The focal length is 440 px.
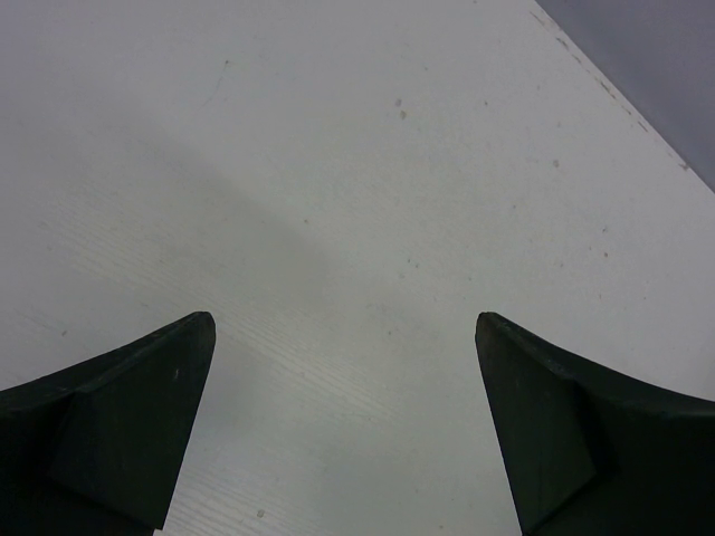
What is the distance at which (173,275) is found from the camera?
10.42 inches

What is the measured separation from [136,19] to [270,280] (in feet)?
0.629

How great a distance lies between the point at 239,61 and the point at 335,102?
0.245ft

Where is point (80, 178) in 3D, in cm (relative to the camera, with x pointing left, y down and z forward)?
(16.6, -5.5, 25.2)

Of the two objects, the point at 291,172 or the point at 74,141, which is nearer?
the point at 74,141

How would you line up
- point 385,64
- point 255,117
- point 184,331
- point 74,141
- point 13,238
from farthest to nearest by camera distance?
point 385,64 > point 255,117 > point 74,141 > point 13,238 > point 184,331

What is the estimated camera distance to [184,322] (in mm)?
133

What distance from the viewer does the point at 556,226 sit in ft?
1.389

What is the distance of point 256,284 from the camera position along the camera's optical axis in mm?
286

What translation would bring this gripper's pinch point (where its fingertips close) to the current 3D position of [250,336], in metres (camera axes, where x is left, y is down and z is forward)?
(0.065, 0.017, 0.130)

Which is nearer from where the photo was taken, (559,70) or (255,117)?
(255,117)

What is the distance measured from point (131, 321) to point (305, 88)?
8.05 inches

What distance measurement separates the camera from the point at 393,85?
14.36 inches

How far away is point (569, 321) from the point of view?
411 mm

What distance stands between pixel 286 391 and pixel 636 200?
44.3 cm

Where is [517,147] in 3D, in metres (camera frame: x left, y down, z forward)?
(-0.147, -0.119, 0.418)

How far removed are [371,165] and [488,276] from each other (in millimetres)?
138

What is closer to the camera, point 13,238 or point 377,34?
point 13,238

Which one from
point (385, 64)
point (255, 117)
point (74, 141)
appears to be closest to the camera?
point (74, 141)

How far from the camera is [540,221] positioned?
1.359 feet

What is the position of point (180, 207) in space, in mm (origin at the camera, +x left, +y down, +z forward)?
(116, -41, 273)

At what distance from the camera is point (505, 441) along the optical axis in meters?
0.123

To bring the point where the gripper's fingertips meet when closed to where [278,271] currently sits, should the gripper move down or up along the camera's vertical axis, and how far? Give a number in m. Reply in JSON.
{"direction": "up", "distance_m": 0.024}

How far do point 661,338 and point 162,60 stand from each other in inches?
21.21

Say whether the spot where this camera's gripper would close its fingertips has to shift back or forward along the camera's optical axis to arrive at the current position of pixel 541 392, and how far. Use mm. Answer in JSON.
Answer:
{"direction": "back", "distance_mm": 50}

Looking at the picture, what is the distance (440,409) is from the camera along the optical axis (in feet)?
1.092

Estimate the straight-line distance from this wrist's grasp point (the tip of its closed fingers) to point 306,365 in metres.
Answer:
0.151
